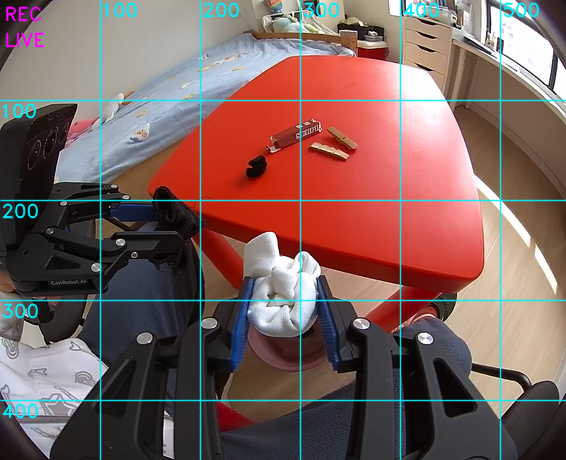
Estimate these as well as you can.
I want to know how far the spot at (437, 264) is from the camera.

18.2 cm or so.

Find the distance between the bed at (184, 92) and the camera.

Estimated at 78.4 cm.

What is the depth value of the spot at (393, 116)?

That's 32.3 cm.

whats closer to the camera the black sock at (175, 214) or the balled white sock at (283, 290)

The nearer one is the balled white sock.

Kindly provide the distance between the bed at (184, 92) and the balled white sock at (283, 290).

Somewhere around 105.4 cm.

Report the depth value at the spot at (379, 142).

28.8 cm or so.

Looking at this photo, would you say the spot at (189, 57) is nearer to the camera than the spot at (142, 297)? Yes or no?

no

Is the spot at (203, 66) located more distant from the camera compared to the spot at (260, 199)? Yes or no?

yes

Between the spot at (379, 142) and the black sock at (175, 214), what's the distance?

It comes to 29.0 cm.

